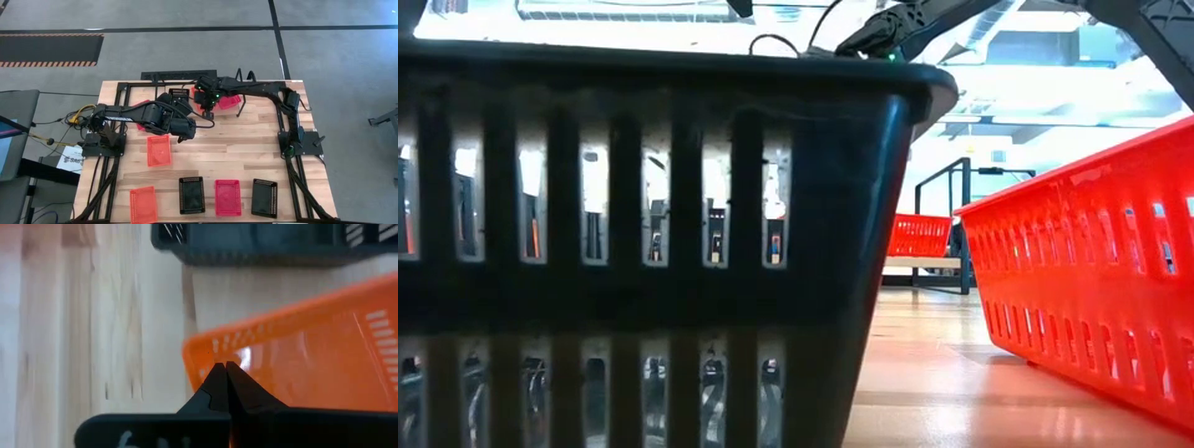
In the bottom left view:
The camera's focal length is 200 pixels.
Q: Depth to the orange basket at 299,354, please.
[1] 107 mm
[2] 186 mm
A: [2]
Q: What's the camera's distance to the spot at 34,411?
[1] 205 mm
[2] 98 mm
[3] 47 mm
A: [1]
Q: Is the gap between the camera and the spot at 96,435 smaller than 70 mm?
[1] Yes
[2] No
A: [1]
